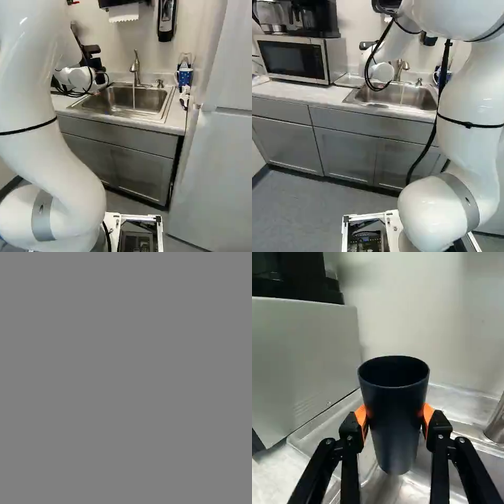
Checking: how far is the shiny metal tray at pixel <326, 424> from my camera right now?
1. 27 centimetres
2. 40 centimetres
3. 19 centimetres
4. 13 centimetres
2
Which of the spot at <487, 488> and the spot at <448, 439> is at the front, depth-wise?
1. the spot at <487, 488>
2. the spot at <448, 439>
1
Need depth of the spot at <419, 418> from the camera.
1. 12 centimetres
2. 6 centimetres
1
